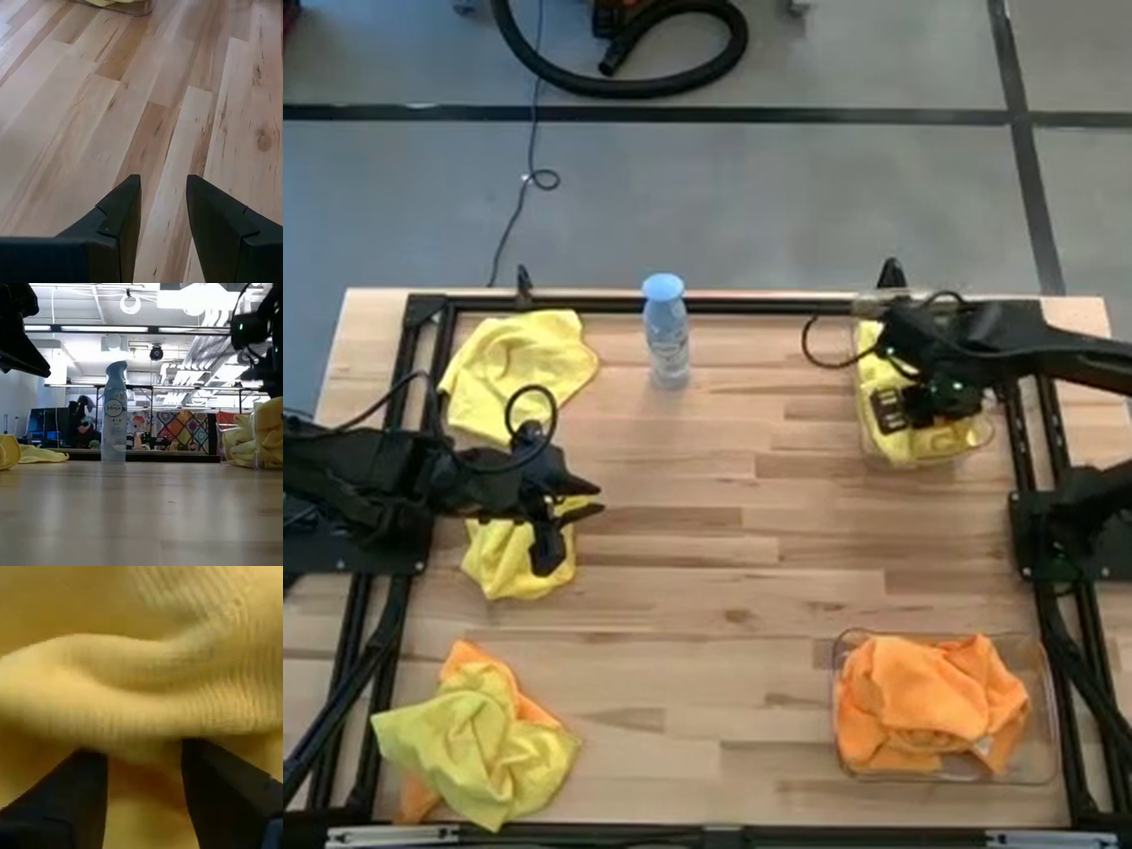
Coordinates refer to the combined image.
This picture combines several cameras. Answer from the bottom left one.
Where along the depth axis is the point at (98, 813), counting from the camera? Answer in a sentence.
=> The estimated depth of the point at (98, 813) from the camera is 0.081m.
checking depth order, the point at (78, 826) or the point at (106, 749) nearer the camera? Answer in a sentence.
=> Of the two, the point at (78, 826) and the point at (106, 749), the one nearest the camera is the point at (78, 826).
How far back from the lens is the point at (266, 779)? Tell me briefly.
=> The scene depth at the point at (266, 779) is 0.078m.
